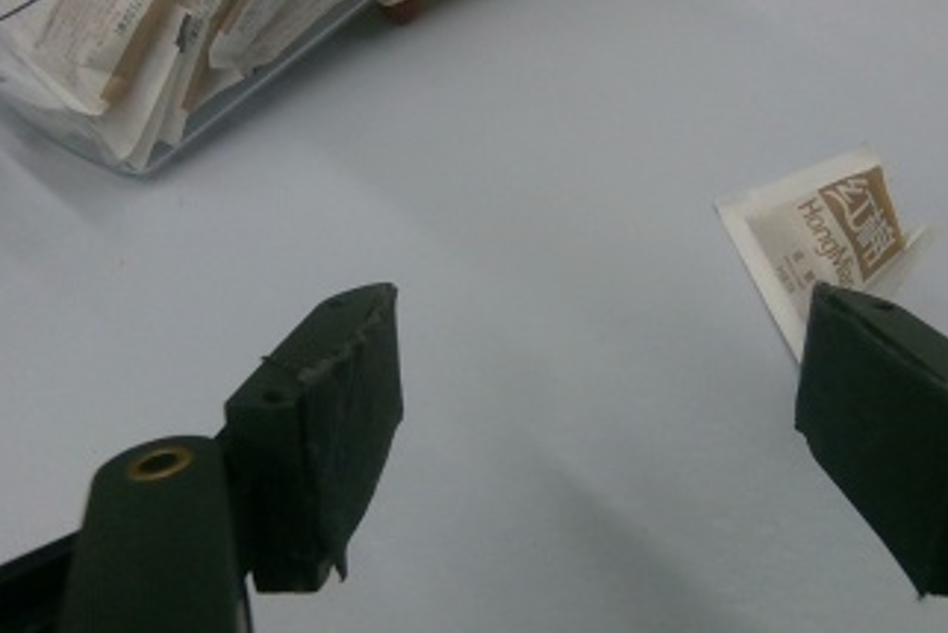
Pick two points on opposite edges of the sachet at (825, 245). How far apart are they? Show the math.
Real size ≈ 4.2 cm
Edges: (754, 284), (894, 208)
Size in pixels = √((894 - 754)² + (284 - 208)²) = 159 px
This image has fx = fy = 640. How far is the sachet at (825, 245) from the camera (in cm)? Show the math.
Distance from the camera = focal length · real size / size in pixels = 640 · 4.2 / 159 = 16.9 cm
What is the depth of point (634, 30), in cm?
26.8
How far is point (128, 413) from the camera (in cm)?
15.6
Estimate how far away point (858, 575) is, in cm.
14.3
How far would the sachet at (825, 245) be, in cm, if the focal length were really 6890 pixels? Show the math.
Distance from the camera = focal length · real size / size in pixels = 6890 · 4.2 / 159 = 182.0 cm
